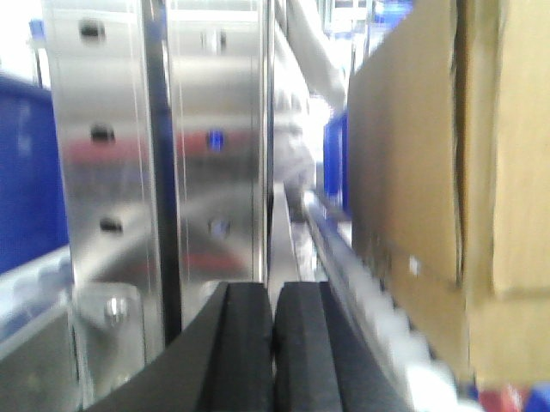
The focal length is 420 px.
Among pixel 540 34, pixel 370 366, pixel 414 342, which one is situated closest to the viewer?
pixel 370 366

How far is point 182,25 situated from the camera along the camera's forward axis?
0.22m

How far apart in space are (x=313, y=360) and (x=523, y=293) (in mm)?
190

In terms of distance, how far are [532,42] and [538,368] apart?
17.0 centimetres

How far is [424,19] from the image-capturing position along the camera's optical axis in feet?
0.82

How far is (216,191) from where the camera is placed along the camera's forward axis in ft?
0.78

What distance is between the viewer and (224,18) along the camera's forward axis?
0.727ft

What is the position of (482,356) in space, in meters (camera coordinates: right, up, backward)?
(0.116, -0.091, -0.229)

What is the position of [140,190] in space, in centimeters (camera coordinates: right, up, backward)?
(-6.8, -0.2, -23.3)

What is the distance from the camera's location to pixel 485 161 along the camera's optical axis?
214 mm

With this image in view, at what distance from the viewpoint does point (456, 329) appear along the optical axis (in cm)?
23.8

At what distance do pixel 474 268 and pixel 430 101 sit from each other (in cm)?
9.8

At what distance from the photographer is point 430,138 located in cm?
25.5

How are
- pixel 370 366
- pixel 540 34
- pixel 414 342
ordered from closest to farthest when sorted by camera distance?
pixel 370 366, pixel 540 34, pixel 414 342

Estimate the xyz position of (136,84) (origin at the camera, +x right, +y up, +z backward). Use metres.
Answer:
(-0.066, 0.052, -0.218)

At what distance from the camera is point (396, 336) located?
29.5 centimetres

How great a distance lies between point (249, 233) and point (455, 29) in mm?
155

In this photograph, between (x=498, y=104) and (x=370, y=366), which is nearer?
(x=370, y=366)

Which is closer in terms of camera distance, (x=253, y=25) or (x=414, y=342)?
(x=253, y=25)

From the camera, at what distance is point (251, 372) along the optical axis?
0.257ft

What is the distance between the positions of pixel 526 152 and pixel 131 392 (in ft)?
0.69

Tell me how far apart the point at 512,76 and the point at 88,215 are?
9.05 inches

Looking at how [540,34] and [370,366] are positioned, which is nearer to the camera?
[370,366]
